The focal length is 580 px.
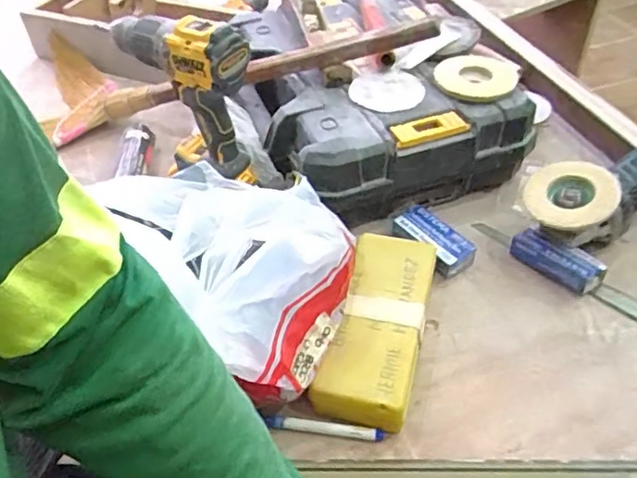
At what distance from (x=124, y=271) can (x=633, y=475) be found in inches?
18.51

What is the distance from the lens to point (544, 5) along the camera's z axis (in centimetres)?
135.1

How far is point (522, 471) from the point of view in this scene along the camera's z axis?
1.700 feet

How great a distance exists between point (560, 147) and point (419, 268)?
38.6 cm

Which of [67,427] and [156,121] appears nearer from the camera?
[67,427]

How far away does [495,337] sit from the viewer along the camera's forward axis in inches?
24.68

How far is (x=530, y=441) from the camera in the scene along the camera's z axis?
0.54 m

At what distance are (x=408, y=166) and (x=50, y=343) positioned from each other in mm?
475

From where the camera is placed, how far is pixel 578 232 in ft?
2.17

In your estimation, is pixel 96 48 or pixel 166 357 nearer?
pixel 166 357

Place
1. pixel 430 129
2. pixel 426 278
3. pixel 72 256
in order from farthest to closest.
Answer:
pixel 430 129, pixel 426 278, pixel 72 256

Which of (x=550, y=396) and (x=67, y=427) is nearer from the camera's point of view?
(x=67, y=427)

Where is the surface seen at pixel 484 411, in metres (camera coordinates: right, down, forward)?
(0.161, 0.167, 0.563)

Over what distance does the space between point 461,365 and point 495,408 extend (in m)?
0.06

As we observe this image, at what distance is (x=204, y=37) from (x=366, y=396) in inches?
15.46

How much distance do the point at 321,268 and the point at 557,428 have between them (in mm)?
271

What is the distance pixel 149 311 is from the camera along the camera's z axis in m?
0.32

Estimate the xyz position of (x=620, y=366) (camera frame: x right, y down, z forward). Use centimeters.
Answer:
(30.9, 13.0, 59.6)

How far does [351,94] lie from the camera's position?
744mm

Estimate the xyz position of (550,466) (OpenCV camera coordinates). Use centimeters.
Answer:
(20.7, 20.3, 52.1)

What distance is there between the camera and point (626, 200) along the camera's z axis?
675mm

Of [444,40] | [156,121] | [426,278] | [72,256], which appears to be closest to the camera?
[72,256]

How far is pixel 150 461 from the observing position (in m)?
0.32
